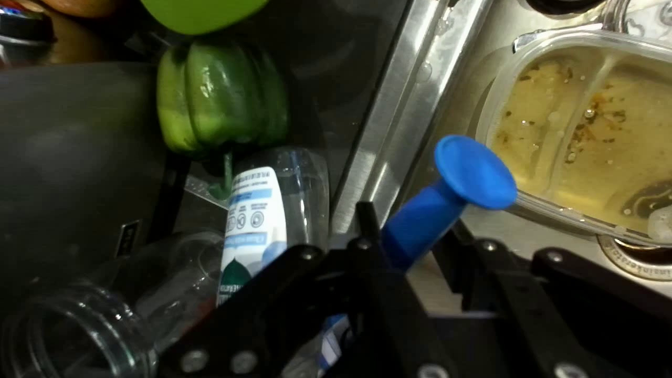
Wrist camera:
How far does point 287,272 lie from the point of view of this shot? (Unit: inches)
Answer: Point 287,272 is at a depth of 4.3 inches.
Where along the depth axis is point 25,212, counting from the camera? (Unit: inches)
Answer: Point 25,212 is at a depth of 7.9 inches.
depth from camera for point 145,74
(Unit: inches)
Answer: Point 145,74 lies at roughly 10.1 inches from the camera.
